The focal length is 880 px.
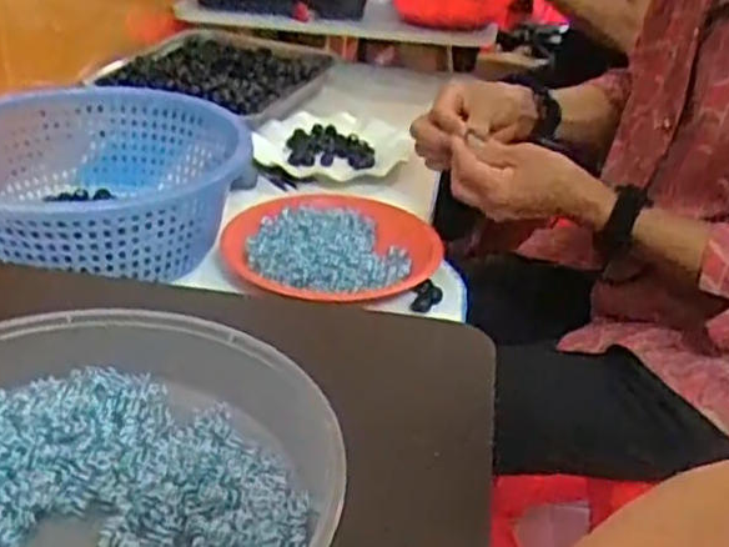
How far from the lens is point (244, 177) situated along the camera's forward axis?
3.159 ft

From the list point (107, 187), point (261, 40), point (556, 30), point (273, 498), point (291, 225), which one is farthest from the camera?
point (556, 30)

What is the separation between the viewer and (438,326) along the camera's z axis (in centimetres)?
55.2

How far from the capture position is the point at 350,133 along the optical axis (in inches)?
43.20

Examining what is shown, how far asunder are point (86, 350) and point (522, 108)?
1.926ft

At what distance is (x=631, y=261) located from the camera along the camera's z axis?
2.733ft

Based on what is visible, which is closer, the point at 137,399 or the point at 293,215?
the point at 137,399

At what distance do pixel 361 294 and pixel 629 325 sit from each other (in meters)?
0.277

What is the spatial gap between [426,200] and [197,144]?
0.271m

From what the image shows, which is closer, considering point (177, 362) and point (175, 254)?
point (177, 362)

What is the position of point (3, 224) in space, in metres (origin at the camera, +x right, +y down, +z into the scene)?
(-0.281, -0.038, 0.685)

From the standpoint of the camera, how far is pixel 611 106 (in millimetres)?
975

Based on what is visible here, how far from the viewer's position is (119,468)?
1.342 feet

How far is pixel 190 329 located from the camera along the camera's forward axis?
1.532 feet

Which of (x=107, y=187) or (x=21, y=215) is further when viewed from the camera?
(x=107, y=187)

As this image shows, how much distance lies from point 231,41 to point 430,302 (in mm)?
798

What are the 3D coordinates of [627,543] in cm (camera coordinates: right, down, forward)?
(8.8, 9.1, 29.5)

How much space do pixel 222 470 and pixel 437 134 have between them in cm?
52.4

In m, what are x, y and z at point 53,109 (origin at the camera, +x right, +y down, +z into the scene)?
(-0.320, -0.169, 0.903)

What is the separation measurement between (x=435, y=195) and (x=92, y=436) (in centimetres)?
63.5

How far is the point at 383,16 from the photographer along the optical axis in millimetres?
1626

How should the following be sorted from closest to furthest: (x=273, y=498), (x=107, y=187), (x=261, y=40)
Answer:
(x=273, y=498), (x=107, y=187), (x=261, y=40)

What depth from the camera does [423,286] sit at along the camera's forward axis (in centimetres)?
76.8
